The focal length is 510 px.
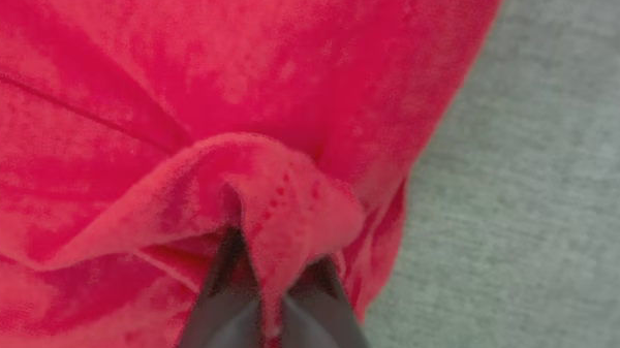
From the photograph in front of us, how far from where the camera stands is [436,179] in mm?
99

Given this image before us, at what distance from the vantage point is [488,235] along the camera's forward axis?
102 mm

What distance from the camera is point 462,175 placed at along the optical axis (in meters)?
0.099

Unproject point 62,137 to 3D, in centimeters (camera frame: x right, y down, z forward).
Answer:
(-4.7, -0.7, 9.3)

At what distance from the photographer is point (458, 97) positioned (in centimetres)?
9.6

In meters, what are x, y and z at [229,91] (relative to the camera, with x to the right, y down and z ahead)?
(-0.015, -0.015, 0.093)

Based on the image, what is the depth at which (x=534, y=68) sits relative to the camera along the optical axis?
9.6cm

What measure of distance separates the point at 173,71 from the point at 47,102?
25mm

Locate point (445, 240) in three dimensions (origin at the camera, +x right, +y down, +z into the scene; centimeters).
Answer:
(2.6, 1.3, 10.2)

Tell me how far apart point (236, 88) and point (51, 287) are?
0.190ft

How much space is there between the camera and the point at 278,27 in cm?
9.2

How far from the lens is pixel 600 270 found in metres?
0.103

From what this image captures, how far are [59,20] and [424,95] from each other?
2.71 inches

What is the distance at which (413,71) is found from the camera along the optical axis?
0.089 meters

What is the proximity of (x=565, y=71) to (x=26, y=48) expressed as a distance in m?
0.101

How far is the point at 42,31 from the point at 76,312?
0.058 meters

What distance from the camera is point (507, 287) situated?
10.4 cm
